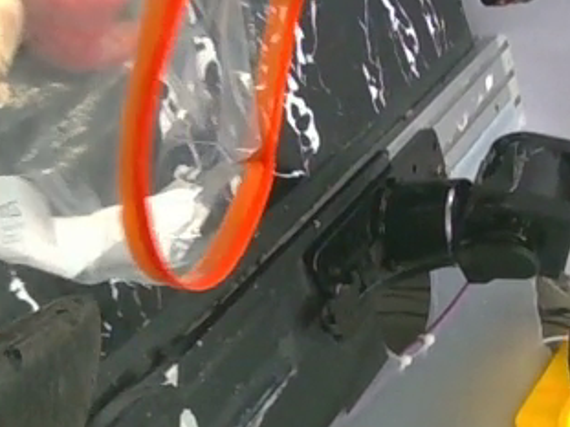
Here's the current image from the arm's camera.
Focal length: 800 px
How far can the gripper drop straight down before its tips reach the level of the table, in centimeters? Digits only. 21.0
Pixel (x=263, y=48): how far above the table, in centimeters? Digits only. 11.2
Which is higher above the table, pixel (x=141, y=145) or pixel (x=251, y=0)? pixel (x=141, y=145)
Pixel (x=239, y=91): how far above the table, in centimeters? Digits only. 10.6
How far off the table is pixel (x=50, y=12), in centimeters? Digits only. 5.9
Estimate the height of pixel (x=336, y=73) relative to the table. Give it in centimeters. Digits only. 0.0
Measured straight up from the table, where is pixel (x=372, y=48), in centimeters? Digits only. 0.0
